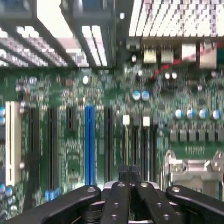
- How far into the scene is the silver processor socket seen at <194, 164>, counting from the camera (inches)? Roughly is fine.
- 8 inches
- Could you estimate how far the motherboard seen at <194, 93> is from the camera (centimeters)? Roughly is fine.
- 20 centimeters
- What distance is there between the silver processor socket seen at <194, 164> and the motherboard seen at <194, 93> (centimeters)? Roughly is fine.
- 8 centimeters
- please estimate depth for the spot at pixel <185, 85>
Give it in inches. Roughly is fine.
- 8 inches
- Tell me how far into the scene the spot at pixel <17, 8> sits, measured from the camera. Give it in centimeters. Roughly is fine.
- 10 centimeters
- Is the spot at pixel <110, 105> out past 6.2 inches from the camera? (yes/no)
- yes
